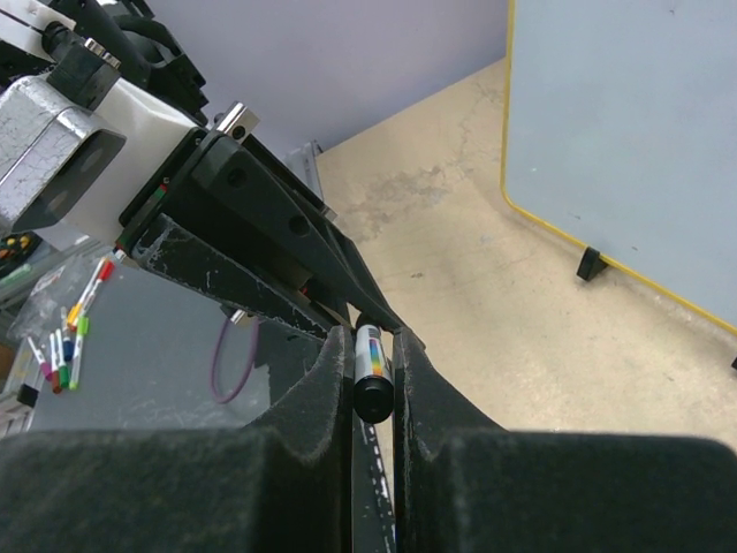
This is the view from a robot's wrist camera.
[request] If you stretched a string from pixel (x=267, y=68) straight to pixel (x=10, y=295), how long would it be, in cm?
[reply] About 85.0 cm.
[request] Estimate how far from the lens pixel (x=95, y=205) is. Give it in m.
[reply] About 0.194 m.
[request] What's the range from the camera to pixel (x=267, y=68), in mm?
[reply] Its depth is about 758 mm.
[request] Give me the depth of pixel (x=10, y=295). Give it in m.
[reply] I'd say 1.150 m.
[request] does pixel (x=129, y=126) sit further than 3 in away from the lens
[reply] yes
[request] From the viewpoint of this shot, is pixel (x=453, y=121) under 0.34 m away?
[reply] no
